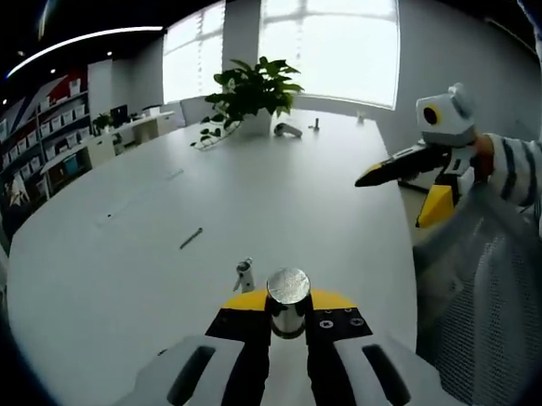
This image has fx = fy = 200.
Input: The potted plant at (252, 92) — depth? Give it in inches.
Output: 28 in
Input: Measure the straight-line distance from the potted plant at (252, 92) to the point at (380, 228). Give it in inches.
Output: 27 in
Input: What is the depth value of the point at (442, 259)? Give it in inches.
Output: 8 in
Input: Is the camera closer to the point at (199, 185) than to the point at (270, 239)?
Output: no
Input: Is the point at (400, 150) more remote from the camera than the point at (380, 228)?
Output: yes
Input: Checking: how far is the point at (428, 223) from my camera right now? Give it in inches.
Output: 6 in
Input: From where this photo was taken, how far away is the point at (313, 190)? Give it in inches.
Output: 16 in
